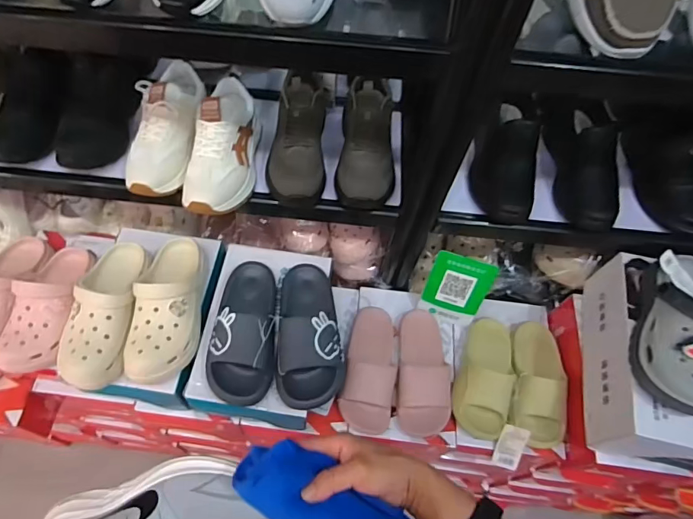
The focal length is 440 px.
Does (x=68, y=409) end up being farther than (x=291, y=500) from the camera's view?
Yes

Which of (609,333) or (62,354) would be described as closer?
(62,354)

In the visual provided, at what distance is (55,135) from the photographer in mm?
721

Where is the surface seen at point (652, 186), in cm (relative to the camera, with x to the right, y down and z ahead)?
(54.9, -12.7, 86.2)

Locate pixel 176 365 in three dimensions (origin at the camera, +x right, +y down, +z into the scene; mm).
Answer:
(-276, 172, 667)

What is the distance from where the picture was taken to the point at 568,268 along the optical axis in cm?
90.0

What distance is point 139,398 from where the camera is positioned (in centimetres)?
75.1

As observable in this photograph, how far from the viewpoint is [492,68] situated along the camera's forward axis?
21.51 inches

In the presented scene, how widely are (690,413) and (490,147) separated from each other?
49.9 centimetres

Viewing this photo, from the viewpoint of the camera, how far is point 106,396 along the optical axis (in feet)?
2.46

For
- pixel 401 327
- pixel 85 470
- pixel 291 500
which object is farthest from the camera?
pixel 85 470

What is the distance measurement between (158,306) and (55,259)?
251mm

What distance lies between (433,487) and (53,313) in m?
0.64

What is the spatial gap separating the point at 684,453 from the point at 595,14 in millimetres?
600

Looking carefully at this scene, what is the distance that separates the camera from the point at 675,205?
31.42 inches

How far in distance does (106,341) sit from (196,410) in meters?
0.21

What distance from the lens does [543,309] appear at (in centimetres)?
98.0

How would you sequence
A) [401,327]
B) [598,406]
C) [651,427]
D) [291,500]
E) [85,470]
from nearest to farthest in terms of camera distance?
[291,500]
[651,427]
[598,406]
[401,327]
[85,470]

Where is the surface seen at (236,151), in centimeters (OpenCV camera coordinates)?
(-18.3, -17.3, 71.9)

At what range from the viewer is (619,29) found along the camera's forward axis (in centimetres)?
53.0

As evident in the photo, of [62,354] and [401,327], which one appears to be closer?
[62,354]

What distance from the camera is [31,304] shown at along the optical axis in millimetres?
671

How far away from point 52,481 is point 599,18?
1704mm
